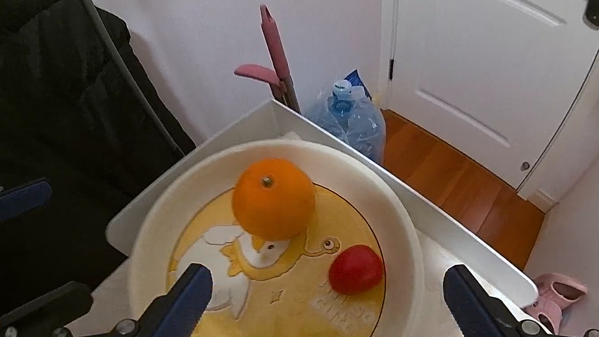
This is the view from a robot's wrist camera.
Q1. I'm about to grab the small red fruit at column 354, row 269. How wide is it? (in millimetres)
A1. 35 mm.

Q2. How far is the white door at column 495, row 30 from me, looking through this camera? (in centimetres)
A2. 67.4 cm.

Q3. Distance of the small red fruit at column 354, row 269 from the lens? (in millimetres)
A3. 159 mm.

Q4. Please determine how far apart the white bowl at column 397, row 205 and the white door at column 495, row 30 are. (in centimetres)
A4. 89.6 cm.

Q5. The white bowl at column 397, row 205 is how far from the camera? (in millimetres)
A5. 174 mm.

